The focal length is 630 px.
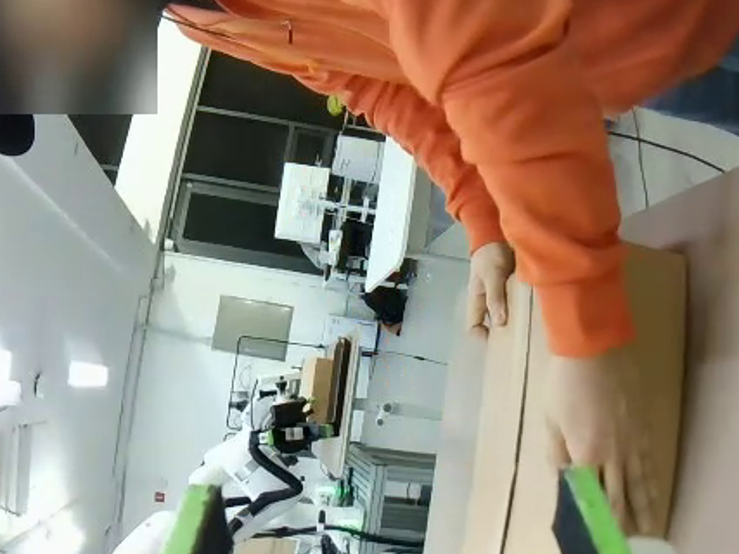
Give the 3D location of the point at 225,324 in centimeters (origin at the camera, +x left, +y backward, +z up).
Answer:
(127.4, -545.9, -41.7)

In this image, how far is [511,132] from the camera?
0.402m

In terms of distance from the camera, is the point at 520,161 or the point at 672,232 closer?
the point at 520,161

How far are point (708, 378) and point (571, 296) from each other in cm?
16.8

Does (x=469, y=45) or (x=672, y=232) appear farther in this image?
(x=672, y=232)

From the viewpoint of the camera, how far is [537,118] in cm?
39.4

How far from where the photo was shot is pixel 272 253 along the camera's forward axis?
5.666 meters

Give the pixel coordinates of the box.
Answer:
[526, 452]

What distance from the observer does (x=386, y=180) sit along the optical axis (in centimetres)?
229.7

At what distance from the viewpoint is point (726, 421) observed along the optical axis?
0.443 metres

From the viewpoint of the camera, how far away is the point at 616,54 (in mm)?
565

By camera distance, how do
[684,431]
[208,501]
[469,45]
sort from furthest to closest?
[684,431] → [469,45] → [208,501]

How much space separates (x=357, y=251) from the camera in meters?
4.875

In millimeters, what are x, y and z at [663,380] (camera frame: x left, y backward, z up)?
(-253, -493, -86)

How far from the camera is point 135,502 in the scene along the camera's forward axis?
5141 mm

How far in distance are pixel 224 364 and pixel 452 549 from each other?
464.5cm

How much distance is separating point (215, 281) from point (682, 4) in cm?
528.3

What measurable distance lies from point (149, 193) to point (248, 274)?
1143mm
